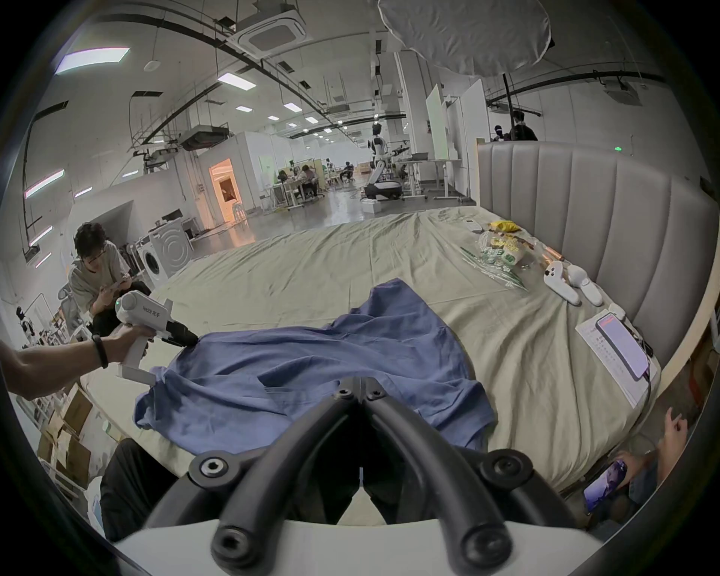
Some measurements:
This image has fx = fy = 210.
Query: I want to know how far the spot at pixel 221,218 is from the camera. A rough figure will do. Don't use digits.
Result: six hundred thirty-three centimetres
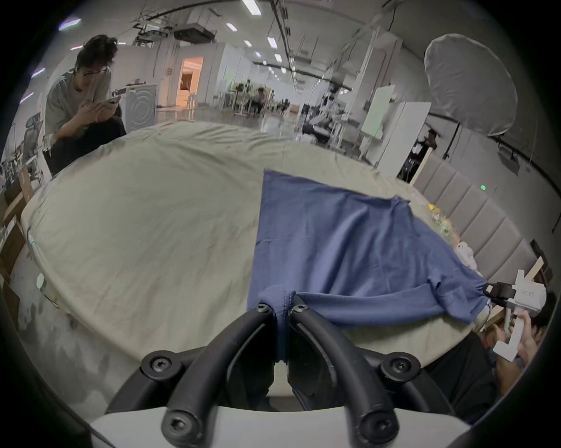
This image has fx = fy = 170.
Query: I want to know how far the spot at pixel 296,232 is from the camera. A rough figure will do. Don't use digits.
Result: thirty centimetres
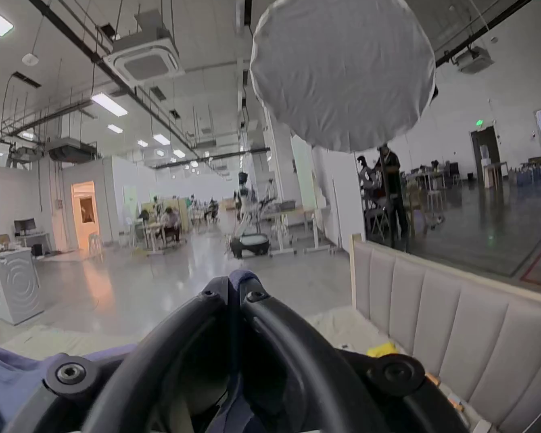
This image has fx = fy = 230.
Query: I want to know how far the spot at pixel 166,32 is from the camera. A rough figure will do. Don't use digits.
Result: two hundred twenty-three centimetres
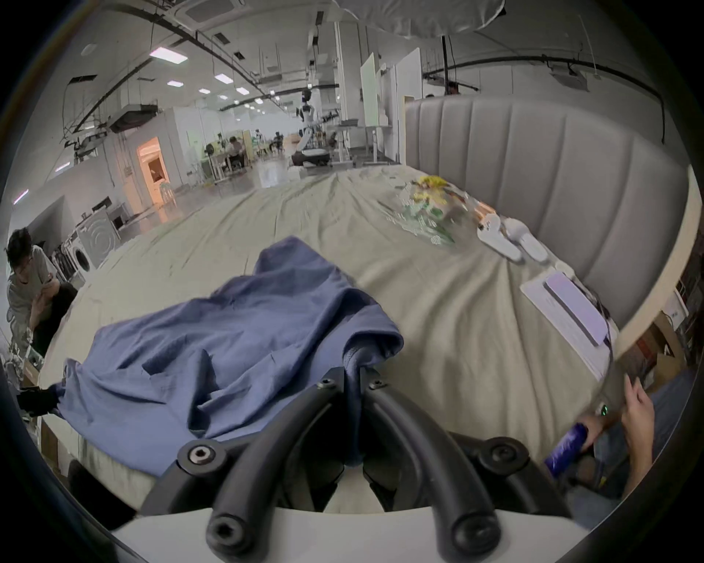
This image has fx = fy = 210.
Query: I want to know how far the spot at pixel 402,373 is from the camera. A rough figure will do. Don't use digits.
Result: twenty centimetres
